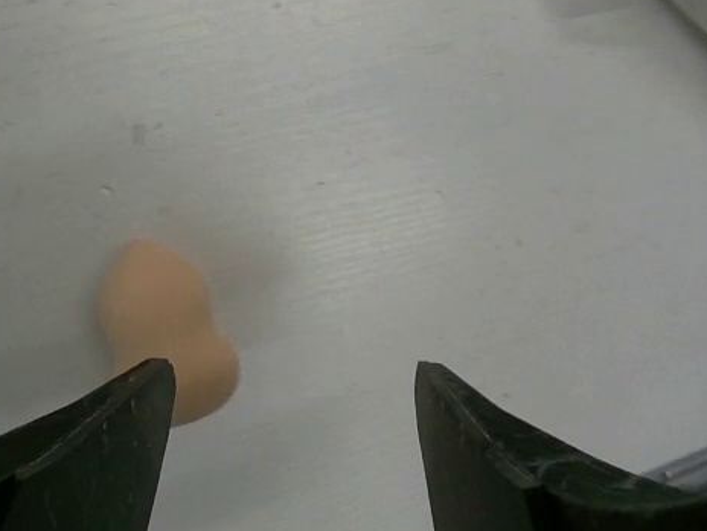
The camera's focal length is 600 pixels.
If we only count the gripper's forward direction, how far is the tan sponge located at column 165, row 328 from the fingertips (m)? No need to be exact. Approximately 0.02 m.
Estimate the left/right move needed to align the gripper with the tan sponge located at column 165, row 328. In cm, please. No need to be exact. 4 cm to the left, roughly.
